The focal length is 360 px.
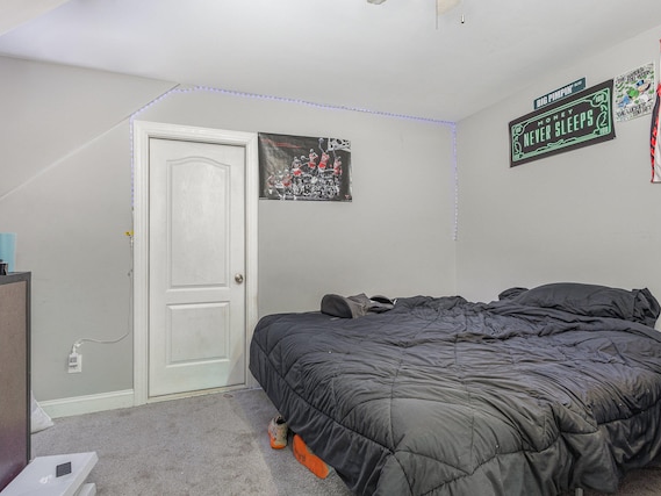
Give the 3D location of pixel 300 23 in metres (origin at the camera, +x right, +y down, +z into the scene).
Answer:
(-0.18, -1.29, 2.04)

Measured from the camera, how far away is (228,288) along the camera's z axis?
2903 millimetres

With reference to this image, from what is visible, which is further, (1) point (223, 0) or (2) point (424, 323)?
(2) point (424, 323)

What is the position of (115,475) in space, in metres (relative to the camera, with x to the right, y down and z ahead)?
(-1.06, 1.12, 1.71)

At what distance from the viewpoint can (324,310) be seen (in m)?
2.77

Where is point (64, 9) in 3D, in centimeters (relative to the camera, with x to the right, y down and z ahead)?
(-142, -127, 183)

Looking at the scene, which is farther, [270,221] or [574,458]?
[270,221]

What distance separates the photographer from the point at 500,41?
2.29m

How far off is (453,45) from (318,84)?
100 centimetres

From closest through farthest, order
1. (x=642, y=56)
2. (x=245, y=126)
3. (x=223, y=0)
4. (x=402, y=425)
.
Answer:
1. (x=402, y=425)
2. (x=223, y=0)
3. (x=642, y=56)
4. (x=245, y=126)

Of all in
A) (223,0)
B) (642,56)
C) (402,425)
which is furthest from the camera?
(642,56)

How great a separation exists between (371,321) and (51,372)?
2.21 metres

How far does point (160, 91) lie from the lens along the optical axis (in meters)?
2.64

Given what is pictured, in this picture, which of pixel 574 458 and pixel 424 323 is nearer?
pixel 574 458

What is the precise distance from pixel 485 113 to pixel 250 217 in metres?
2.37

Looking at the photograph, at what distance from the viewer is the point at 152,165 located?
2672 mm

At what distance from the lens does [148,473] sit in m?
1.73

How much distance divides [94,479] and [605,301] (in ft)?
9.61

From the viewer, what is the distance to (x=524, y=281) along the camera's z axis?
9.88 feet

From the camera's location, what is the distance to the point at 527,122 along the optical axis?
293cm

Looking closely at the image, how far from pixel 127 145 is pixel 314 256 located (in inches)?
66.5

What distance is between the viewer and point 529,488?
1073 mm

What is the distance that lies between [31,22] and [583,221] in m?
3.67
